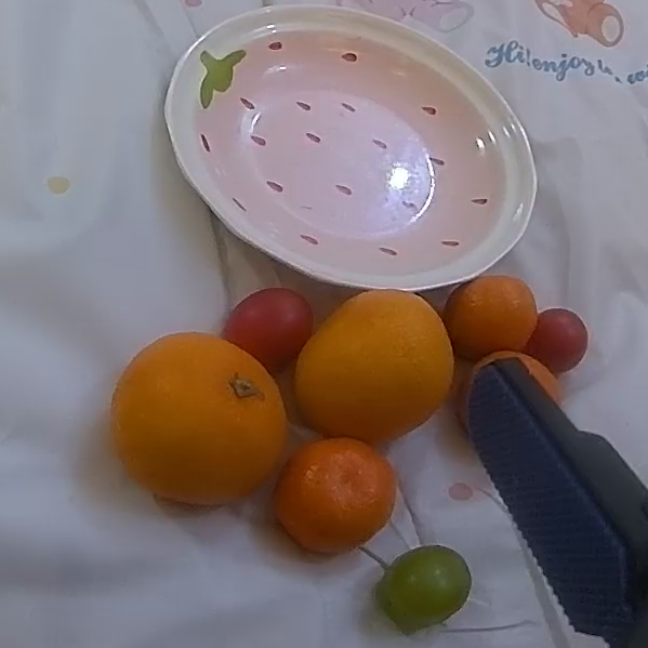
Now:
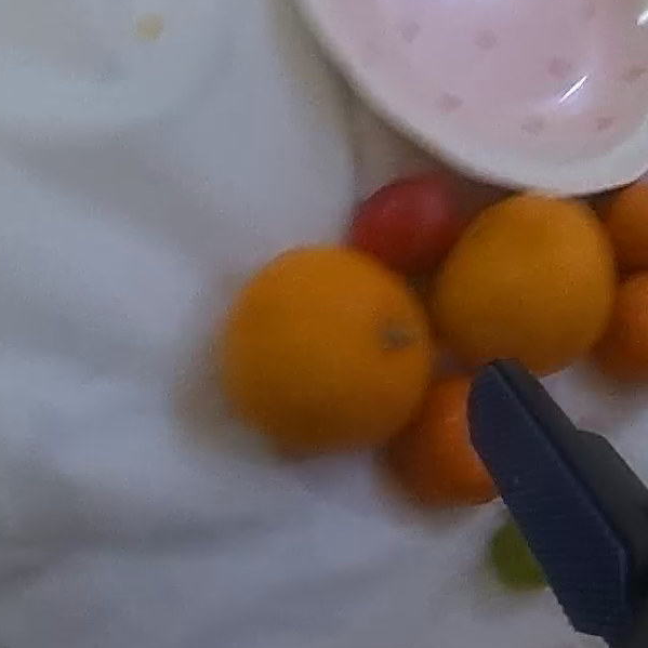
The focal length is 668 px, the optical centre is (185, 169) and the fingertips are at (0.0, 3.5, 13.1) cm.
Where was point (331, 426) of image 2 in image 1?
[210, 480]
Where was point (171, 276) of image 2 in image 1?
[74, 366]
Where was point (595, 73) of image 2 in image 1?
[443, 206]
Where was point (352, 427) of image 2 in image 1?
[228, 482]
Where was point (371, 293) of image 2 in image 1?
[227, 360]
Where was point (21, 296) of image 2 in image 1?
out of view
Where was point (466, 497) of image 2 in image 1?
[336, 538]
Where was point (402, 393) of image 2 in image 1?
[268, 451]
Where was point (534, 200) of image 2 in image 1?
[373, 294]
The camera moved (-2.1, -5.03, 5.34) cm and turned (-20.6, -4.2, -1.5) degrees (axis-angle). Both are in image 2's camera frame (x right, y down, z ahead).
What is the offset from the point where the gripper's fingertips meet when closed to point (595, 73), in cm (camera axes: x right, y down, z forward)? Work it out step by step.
Same point in image 1: (443, 206)
Lens distortion: too large to triangulate
Estimated depth ≈ 25.9 cm
Right of the camera ≈ 18.5 cm
Down from the camera ≈ -4.4 cm
Offset = (right, down, depth) − fingertips = (18.5, -4.4, 25.9) − (0.0, 3.5, 13.1) = (18.5, -7.9, 12.8) cm
If I closed now, would that point be between the fingertips? no
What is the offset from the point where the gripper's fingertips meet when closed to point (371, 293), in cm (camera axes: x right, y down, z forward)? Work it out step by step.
Same point in image 1: (227, 360)
Lens distortion: small
Without the rotation = (227, 360) rotated by (20.6, 4.2, 1.5) degrees = (273, 117)
Disparity in y = 117 − 293 = -176 px
Pixels from centre = 117 − 169 = -52 px
Depth = (focal length × move down − pixels from centre × move ahead) ÷ disparity = (668 × (-5.03) − (-52) × 5.34) ÷ (-176) = (-3360.04 − (-277.68)) ÷ (-176) = -3082.36 ÷ (-176) = 17.5 cm
Right of the camera ≈ 5.1 cm
Down from the camera ≈ 3.4 cm
Offset = (right, down, depth) − fingertips = (5.1, 3.4, 17.5) − (0.0, 3.5, 13.1) = (5.1, -0.1, 4.4) cm
If I closed now, would that point be between the fingertips? no
